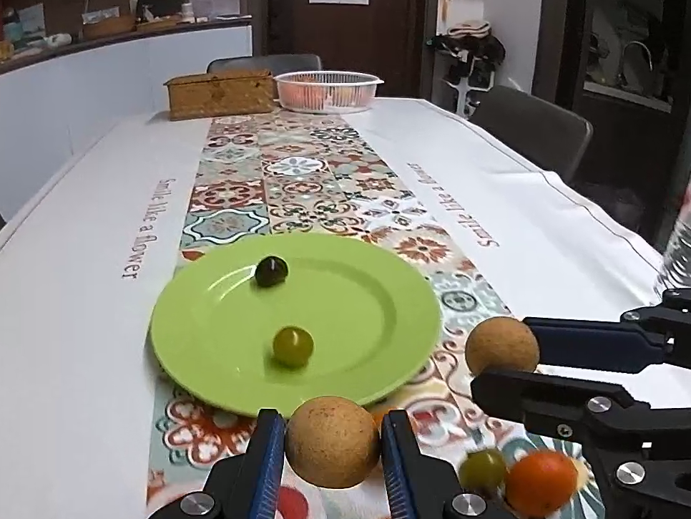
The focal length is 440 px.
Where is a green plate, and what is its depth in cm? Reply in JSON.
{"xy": [373, 340], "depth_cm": 32.3}
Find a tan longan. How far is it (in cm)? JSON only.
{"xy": [334, 444], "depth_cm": 11.5}
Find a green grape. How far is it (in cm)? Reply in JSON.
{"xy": [292, 345], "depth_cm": 28.9}
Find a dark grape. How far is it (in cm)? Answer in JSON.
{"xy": [271, 272], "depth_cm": 36.7}
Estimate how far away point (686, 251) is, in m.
0.307
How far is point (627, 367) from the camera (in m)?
0.130
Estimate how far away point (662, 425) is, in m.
0.085
